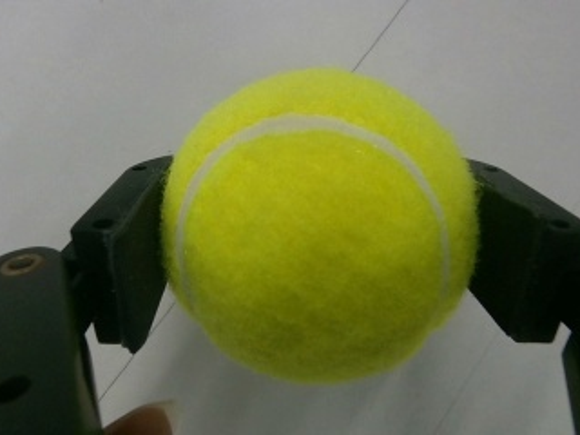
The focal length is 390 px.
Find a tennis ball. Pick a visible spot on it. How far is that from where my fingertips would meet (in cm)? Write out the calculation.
Where the fingertips would meet: at (302, 200), depth ≈ 10.8 cm
Tennis ball: at (319, 203), depth ≈ 7.1 cm
Ahead = object depth − fingertip depth = 7.1 − 10.8 = -3.7 cm
Right of the fingertips ≈ 0.2 cm
Down from the fingertips ≈ 0.2 cm
Straight-line distance = √(ahead² + right² + down²) = √((-3.7)² + 0.2² + 0.2²) = 3.7 cm
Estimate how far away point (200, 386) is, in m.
0.122
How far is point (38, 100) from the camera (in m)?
0.135
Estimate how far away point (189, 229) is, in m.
0.080
